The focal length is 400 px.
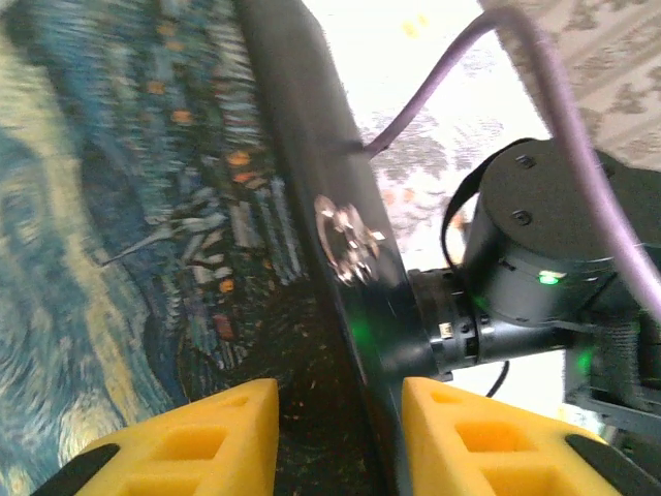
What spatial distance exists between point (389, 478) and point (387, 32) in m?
0.49

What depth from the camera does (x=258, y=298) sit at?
10.6cm

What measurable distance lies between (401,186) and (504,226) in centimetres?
27.2

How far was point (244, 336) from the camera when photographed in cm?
10.8

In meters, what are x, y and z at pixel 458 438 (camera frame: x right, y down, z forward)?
(0.020, 0.031, 0.064)

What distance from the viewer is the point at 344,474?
0.308 feet

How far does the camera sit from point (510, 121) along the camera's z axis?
0.57 meters

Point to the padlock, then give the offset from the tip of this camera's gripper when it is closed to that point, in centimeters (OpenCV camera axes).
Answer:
(345, 240), offset (0.1, -3.7, 1.4)

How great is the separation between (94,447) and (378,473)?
0.06 metres

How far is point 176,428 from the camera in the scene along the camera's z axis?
0.230 ft

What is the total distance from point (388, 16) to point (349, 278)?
478mm

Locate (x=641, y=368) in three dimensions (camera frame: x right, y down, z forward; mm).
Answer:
(130, 50, 167)

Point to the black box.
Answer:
(310,125)

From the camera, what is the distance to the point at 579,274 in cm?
13.2

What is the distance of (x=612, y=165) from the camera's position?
5.73 inches

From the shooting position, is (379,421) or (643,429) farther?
(643,429)

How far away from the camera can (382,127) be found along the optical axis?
0.41m

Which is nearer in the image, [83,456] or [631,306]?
[83,456]

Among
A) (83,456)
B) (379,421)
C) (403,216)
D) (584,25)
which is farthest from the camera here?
(584,25)
